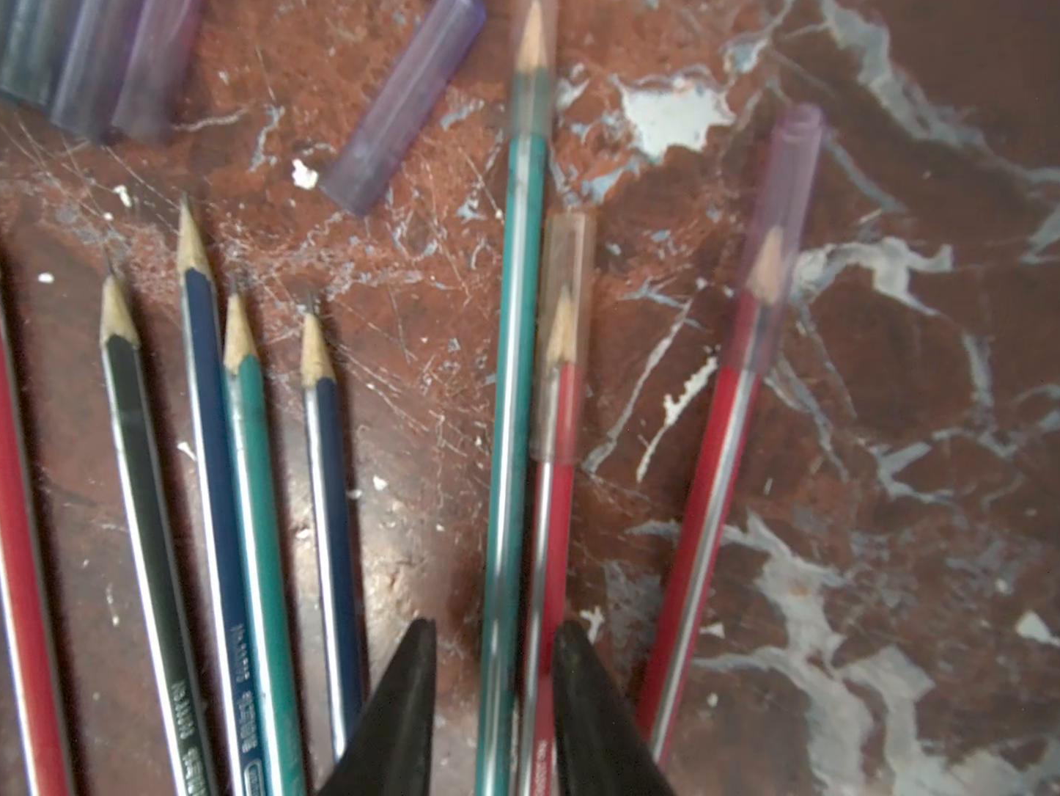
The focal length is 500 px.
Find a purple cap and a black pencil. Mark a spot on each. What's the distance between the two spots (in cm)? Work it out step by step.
Purple cap: at (357, 180), depth ≈ 10.2 cm
Black pencil: at (166, 629), depth ≈ 10.7 cm
Gap in the image plane ≈ 9.8 cm
Depth gap = 10.7 − 10.2 = 0.5 cm
Total distance = √(gap in the image plane² + depth gap²) = √(9.8² + 0.5²) = 9.8 cm
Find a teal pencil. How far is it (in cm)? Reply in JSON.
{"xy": [274, 675], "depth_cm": 10.5}
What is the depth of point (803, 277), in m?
0.100
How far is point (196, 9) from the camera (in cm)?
10.6
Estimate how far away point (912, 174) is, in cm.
9.7
